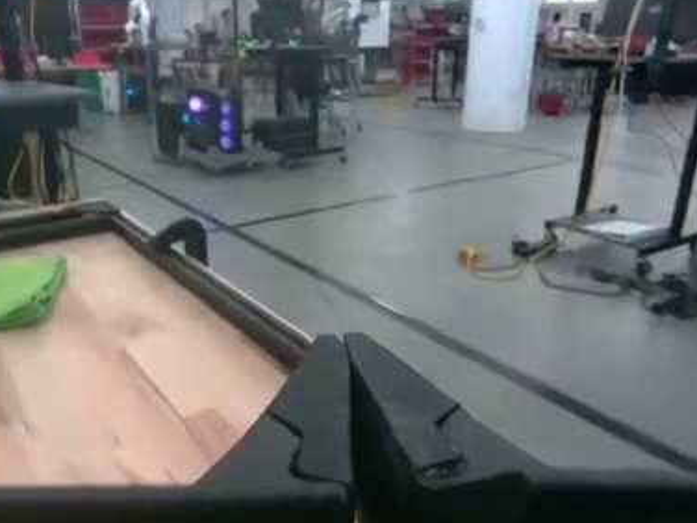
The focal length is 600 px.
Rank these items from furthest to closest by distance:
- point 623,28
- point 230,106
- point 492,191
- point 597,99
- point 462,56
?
point 462,56
point 230,106
point 492,191
point 597,99
point 623,28

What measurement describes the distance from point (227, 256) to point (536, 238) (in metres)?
1.708

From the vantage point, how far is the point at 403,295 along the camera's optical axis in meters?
2.752

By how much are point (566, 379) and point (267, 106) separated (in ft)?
12.131

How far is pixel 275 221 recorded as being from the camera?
366.4cm

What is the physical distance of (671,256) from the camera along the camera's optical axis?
321.4 centimetres

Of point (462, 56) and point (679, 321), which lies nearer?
point (679, 321)

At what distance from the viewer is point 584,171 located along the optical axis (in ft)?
11.220

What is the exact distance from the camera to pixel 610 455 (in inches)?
69.94

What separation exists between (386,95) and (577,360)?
454.7 cm

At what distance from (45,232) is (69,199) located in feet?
2.878

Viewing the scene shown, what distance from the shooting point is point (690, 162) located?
9.710 feet

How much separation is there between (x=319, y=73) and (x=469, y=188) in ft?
5.171

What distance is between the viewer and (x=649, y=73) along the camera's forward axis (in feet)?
9.037

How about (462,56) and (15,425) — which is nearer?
(15,425)

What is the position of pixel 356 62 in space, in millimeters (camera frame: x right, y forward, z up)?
(63, 5361, 1768)

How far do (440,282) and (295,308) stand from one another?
0.725m

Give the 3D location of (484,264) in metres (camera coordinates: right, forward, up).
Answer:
(0.670, 3.116, -0.013)

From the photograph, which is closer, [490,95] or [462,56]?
[490,95]

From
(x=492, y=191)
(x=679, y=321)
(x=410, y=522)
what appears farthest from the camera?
(x=492, y=191)

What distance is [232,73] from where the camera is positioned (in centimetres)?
485.5

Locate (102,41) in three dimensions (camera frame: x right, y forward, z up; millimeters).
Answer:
(-2100, 4905, 1883)

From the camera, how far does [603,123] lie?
10.660 feet
